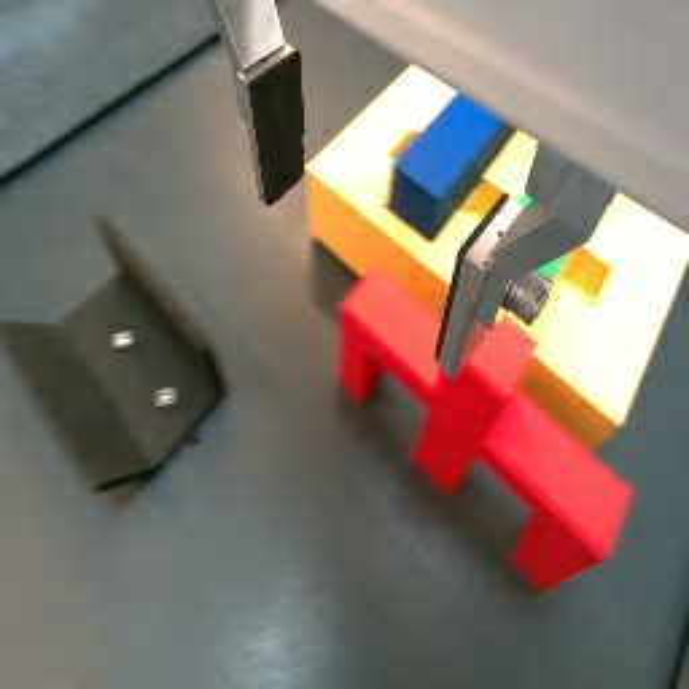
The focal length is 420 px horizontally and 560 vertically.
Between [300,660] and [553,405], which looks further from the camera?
[553,405]

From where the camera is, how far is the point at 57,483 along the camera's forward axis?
10.26 inches

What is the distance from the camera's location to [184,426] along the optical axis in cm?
27.0

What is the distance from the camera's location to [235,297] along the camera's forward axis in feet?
1.050

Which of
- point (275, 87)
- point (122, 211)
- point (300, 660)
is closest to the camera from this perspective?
point (275, 87)

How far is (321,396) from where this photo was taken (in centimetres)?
28.7

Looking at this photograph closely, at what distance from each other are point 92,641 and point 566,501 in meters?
0.250

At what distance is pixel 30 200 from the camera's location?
0.359 m

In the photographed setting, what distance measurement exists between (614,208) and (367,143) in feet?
0.580

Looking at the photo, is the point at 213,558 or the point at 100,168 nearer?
the point at 213,558

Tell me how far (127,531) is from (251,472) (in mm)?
77

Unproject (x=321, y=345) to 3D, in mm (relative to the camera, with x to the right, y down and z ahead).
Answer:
(-11, 1, 304)

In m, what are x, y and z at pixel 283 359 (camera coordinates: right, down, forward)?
(-0.038, 0.008, 0.299)

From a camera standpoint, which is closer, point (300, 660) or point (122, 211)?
point (300, 660)

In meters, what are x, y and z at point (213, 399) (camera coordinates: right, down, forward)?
(-0.081, 0.028, 0.278)

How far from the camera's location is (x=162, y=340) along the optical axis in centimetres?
29.8

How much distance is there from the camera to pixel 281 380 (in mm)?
292

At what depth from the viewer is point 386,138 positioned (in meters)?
0.315

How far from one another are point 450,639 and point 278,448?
0.130 m

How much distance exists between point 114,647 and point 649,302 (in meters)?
0.345

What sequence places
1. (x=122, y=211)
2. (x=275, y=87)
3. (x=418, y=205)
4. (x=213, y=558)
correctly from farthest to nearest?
(x=122, y=211) > (x=418, y=205) > (x=213, y=558) > (x=275, y=87)

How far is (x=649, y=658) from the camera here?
0.742 ft

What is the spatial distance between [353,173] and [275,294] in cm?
8.9
